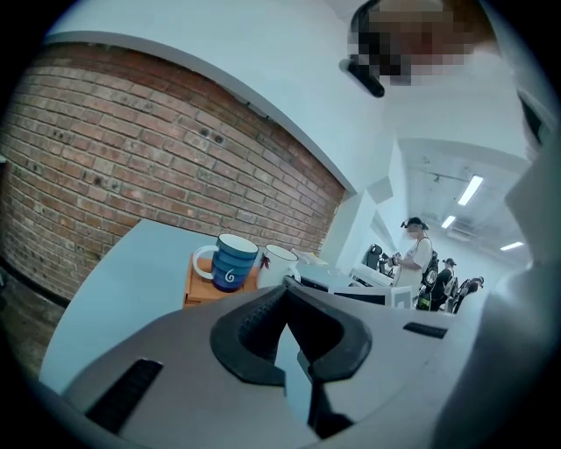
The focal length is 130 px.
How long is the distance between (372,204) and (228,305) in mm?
1425

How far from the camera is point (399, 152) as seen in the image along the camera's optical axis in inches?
38.86

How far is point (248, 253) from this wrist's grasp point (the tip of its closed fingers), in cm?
11.3

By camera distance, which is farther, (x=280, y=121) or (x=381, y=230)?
(x=381, y=230)

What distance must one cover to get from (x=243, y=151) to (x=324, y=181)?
63.0 cm

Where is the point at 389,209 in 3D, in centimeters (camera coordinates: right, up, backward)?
(164.8, 22.6, -172.9)

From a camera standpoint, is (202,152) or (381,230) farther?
(381,230)

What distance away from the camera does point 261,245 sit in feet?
2.587

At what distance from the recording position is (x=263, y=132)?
1.955ft

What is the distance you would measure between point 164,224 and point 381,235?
3176 mm

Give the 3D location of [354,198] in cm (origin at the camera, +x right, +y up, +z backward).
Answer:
(61.3, 21.6, -105.1)

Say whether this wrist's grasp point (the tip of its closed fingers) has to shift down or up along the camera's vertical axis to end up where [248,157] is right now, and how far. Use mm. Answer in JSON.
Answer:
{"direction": "up", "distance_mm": 378}

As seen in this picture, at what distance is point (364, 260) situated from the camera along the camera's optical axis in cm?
206.3

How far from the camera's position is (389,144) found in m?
0.882

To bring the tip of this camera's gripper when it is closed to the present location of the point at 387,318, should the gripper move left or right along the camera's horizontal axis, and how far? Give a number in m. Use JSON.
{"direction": "right", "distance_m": 0.043}

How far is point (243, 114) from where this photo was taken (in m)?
0.512

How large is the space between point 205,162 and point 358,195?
1.111 meters

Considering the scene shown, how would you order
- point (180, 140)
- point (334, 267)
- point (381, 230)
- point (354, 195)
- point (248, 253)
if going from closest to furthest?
point (248, 253)
point (180, 140)
point (334, 267)
point (354, 195)
point (381, 230)

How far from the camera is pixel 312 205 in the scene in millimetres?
943

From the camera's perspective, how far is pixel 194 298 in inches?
6.39

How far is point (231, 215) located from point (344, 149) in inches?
32.62

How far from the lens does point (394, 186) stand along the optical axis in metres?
1.036

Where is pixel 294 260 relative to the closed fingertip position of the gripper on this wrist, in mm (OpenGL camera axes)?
(13, -19, -140)

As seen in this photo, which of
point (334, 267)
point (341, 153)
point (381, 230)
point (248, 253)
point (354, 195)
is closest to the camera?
point (248, 253)

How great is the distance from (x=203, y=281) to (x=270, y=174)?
61.6cm

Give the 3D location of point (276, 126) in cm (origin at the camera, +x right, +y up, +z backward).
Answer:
(-3.6, 52.5, -62.2)

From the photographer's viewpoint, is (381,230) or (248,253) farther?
(381,230)
